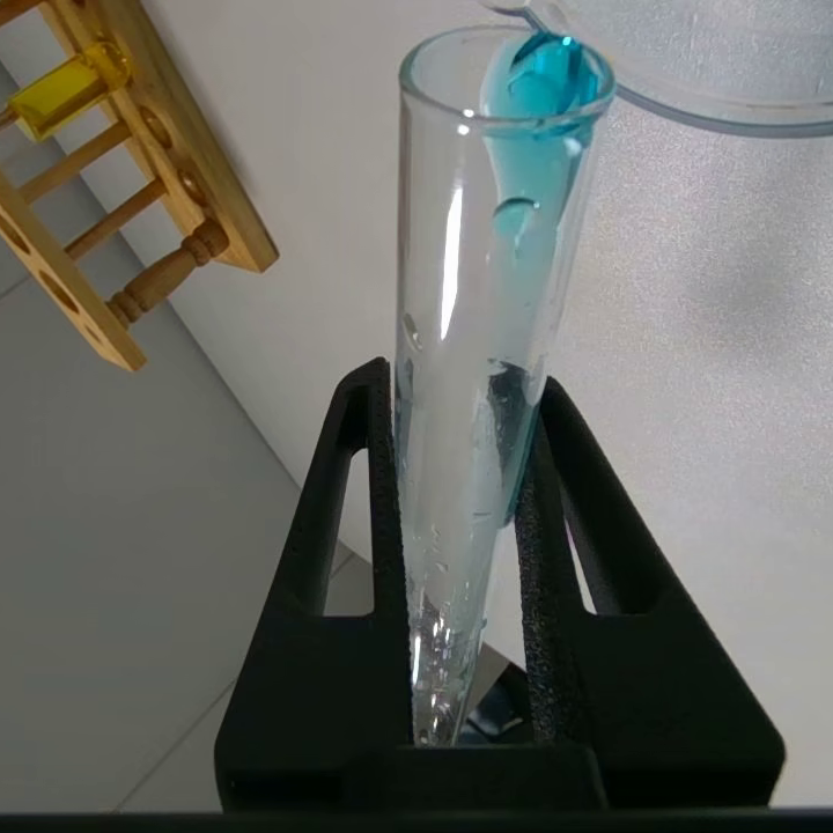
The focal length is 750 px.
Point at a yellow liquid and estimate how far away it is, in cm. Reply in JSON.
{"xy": [73, 88], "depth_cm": 28.0}
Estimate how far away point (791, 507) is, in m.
0.212
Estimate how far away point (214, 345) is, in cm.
55.8
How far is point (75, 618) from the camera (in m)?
0.594
